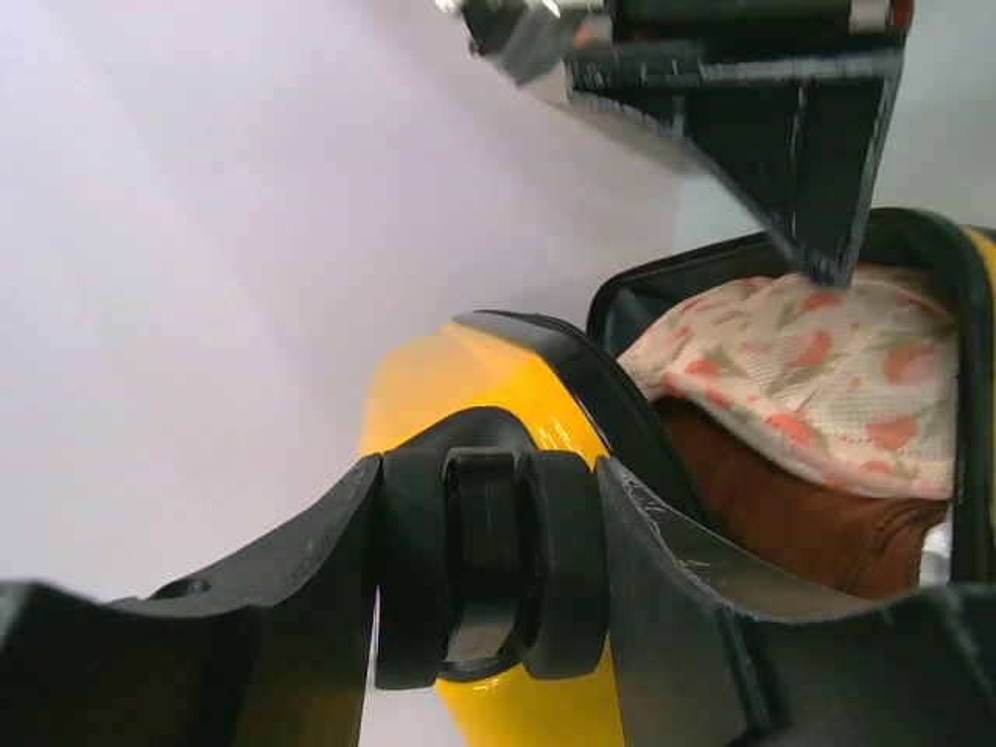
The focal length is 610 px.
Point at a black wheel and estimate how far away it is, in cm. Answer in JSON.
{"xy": [562, 626], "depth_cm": 12.3}
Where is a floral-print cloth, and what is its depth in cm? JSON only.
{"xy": [834, 382], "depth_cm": 31.9}
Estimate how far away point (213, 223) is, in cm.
57.5
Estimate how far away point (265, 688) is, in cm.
6.6
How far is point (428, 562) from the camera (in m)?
0.12
